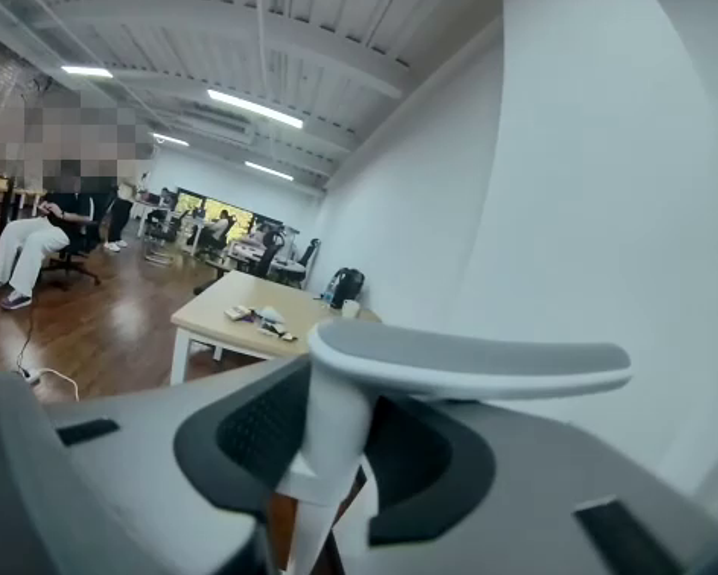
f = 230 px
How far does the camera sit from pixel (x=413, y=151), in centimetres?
The depth is 156.0 cm.
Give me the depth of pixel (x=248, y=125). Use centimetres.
It's about 328.5 cm away.
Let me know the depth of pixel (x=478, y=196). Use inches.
Depth: 35.0 in.
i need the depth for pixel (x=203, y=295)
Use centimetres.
About 95.4 cm.
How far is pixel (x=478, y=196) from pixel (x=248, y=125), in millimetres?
I get 4363 mm.
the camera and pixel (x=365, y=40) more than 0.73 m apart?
yes
